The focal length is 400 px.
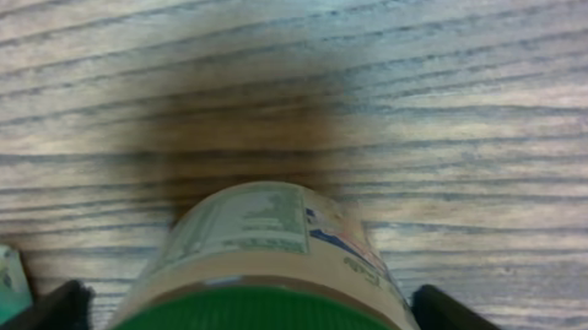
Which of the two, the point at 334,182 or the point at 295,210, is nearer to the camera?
the point at 295,210

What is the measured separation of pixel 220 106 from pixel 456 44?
6.8cm

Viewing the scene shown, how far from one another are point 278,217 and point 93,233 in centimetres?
6.9

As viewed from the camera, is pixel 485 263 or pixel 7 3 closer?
pixel 7 3

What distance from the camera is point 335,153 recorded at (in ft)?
0.387

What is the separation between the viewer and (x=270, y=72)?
0.112 meters

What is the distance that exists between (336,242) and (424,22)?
6.7 cm

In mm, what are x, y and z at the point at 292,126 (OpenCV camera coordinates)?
(-1, -11, 116)

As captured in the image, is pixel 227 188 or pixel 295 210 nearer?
pixel 295 210

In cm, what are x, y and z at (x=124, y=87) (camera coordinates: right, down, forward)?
(-4.9, -2.2, 11.1)

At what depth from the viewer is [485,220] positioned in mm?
124

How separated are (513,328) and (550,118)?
67mm

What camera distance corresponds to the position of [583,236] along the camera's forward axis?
12.6 centimetres

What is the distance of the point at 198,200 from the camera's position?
119mm

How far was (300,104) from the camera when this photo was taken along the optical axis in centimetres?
11.4

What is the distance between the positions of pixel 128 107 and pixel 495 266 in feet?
0.397

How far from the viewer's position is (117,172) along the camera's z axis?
116 mm

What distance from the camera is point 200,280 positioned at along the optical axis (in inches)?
2.49

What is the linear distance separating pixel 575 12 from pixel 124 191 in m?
0.137

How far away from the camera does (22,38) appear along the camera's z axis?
107mm

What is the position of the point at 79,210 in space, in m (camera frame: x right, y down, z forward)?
(-0.067, 0.014, 0.119)
